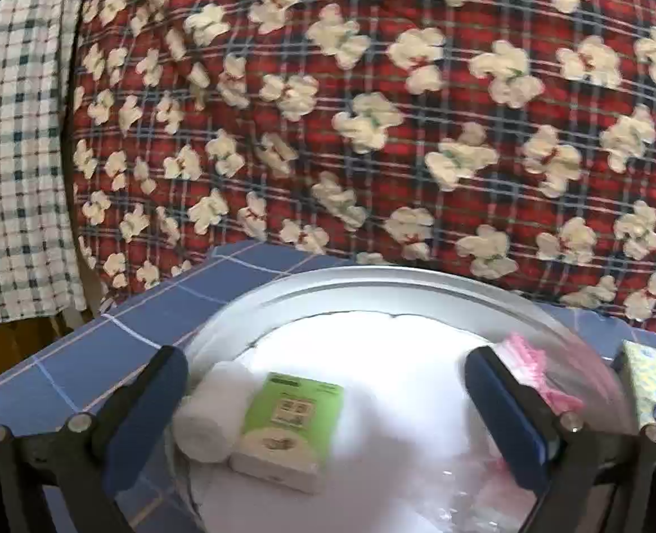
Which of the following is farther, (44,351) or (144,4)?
(144,4)

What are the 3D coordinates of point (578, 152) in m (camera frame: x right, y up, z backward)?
(0.267, 0.117, -0.280)

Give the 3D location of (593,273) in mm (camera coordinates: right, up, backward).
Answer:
(322, -12, -327)

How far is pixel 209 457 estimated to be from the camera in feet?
0.46

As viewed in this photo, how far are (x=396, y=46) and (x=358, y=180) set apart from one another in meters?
0.17

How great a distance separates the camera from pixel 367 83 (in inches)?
13.44

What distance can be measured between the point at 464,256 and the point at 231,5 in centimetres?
45.7

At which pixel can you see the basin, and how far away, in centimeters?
(391, 278), 30.3 centimeters

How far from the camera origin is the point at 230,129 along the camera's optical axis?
0.46 m

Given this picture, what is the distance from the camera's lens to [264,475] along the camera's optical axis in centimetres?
15.8

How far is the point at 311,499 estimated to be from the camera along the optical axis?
0.507 feet

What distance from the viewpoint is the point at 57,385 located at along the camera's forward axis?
0.649 ft

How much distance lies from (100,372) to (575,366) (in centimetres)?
36.0

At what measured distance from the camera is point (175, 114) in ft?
1.67

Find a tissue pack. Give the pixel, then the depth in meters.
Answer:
(290, 422), 0.175 meters

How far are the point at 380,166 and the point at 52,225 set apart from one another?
699mm

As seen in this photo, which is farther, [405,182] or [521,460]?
[405,182]

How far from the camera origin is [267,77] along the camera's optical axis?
379mm

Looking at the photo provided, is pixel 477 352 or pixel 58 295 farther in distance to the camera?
pixel 58 295
